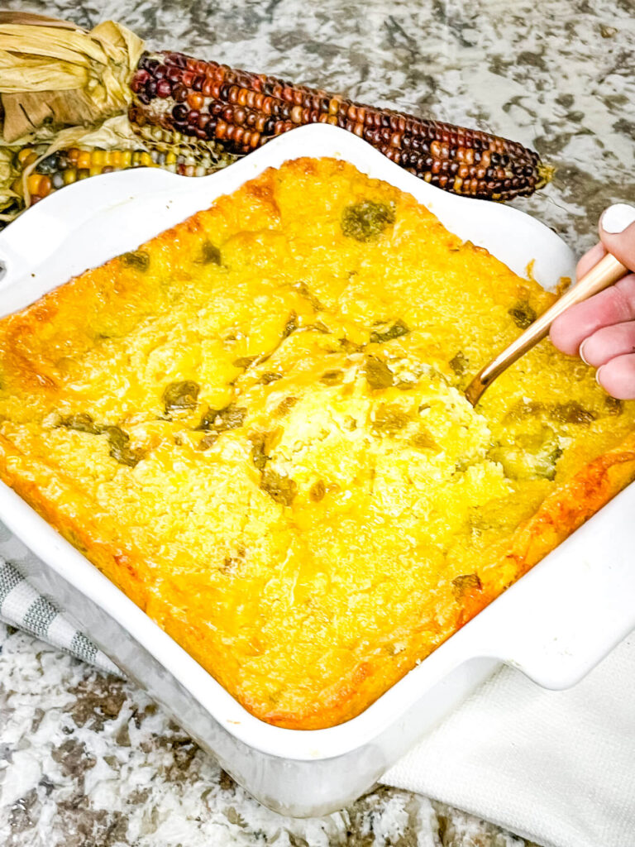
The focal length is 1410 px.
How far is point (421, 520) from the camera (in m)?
0.552
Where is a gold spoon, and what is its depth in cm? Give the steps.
Pixel: (544, 323)
Opposite edges: (466, 395), (615, 260)
Span in the image = √((615 − 466)² + (395 − 260)²) = 201 px
Physical span ≈ 8.1 cm
Distance = focal length × physical span / span in the image = 1410 × 8.1 / 201 = 56.8 cm
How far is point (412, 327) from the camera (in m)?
0.610
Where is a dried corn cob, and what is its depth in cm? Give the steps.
Pixel: (291, 106)
Opposite edges: (132, 82), (549, 174)
Span in the image = √((549 − 132)² + (174 − 82)²) = 427 px
Physical span ≈ 21.8 cm
Distance = focal length × physical span / span in the image = 1410 × 21.8 / 427 = 72.0 cm
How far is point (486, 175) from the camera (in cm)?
72.9
